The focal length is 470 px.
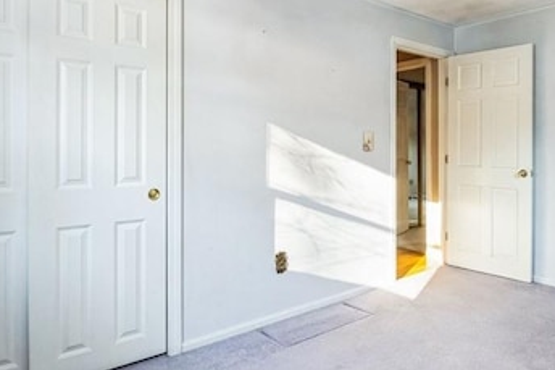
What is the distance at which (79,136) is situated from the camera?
252cm

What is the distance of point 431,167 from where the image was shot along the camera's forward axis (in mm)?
4840

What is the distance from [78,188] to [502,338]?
2577 millimetres

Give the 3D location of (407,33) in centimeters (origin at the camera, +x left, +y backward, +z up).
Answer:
(-115, -391, 134)

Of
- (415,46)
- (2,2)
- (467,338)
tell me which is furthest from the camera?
(415,46)

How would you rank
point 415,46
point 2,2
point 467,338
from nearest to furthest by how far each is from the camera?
1. point 2,2
2. point 467,338
3. point 415,46

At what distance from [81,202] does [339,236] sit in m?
1.81

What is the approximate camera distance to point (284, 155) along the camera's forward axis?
3.20 metres

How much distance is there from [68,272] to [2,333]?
14.4 inches

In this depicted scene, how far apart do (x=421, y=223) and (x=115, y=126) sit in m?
5.16

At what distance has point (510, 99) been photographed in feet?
12.5

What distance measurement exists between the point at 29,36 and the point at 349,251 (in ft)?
8.13

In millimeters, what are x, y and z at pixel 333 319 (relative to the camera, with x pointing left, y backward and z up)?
(-403, -3277, -910)

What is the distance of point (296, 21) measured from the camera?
3.19m

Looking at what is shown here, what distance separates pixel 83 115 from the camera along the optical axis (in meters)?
2.52

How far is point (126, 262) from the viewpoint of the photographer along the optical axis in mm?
2704

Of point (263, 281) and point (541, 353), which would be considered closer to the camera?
point (541, 353)

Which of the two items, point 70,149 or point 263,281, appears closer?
point 70,149

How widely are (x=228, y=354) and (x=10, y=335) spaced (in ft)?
3.49

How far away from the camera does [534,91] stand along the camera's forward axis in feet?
12.2

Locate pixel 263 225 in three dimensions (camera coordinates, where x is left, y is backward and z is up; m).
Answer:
(0.07, -3.13, -0.25)

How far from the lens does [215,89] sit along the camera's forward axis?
9.37 feet
